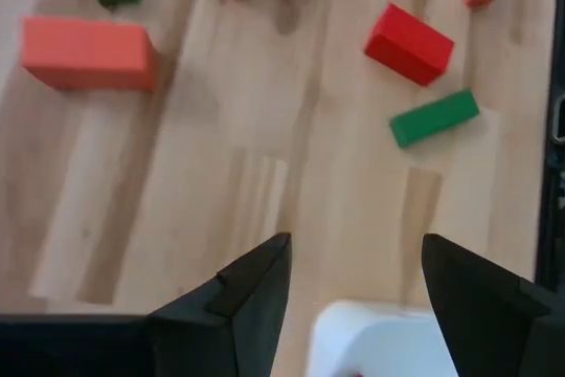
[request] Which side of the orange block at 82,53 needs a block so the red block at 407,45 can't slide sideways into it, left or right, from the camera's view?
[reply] right
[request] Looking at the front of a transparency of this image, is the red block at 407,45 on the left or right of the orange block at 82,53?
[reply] right
